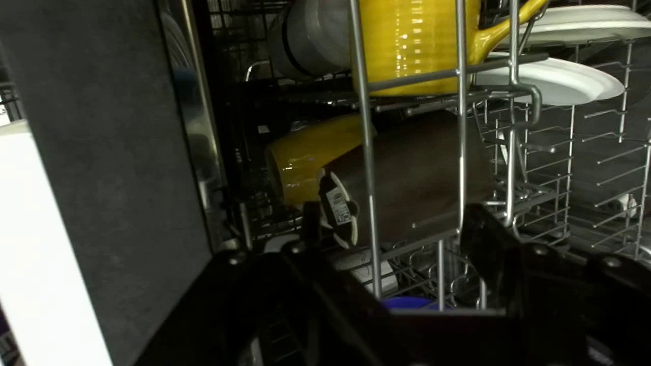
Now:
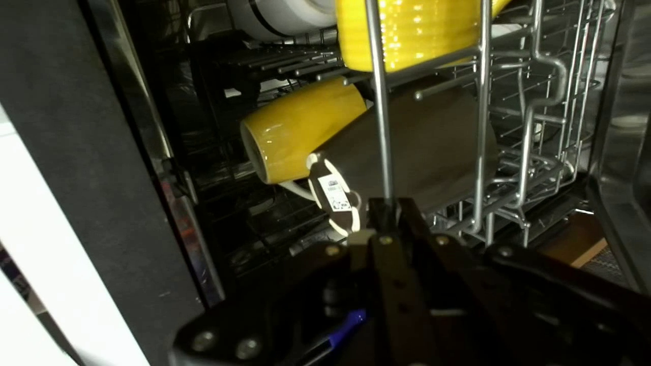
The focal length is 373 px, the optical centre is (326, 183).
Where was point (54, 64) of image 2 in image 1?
[92, 19]
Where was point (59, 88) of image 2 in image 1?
[93, 53]
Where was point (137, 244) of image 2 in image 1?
[167, 298]
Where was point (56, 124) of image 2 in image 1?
[80, 105]
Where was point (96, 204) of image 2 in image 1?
[118, 230]
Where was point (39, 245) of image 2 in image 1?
[37, 289]
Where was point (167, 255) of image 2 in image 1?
hidden
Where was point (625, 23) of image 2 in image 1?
out of view
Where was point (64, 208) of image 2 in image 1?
[71, 232]
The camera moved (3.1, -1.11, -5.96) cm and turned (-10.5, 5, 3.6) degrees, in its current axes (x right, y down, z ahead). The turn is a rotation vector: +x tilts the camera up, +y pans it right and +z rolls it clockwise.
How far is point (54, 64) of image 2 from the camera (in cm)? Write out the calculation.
In image 1: (92, 19)
Lens distortion: small
With the camera's turn undone = (92, 19) rotated by (10.5, -5, -3.6) degrees = (0, -66)
Shift in y = -66 - 64 = -130 px
Pixels from centre = -66 - 183 = -249 px
Depth = (focal length * move down - pixels from centre * move ahead) / shift = (373 * (-1.11) - (-249) * (-5.96)) / (-130) = (-414.03 - 1484.04) / (-130) = -1898.07 / (-130) = 14.6 cm
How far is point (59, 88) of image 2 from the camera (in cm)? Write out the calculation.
In image 1: (93, 53)
Lens distortion: small
With the camera's turn undone = (93, 53) rotated by (10.5, -5, -3.6) degrees = (10, -23)
Shift in y = -23 - 88 = -111 px
Pixels from centre = -23 - 183 = -206 px
Depth = (focal length * move down - pixels from centre * move ahead) / shift = (373 * (-1.11) - (-206) * (-5.96)) / (-111) = (-414.03 - 1227.76) / (-111) = -1641.79 / (-111) = 14.8 cm
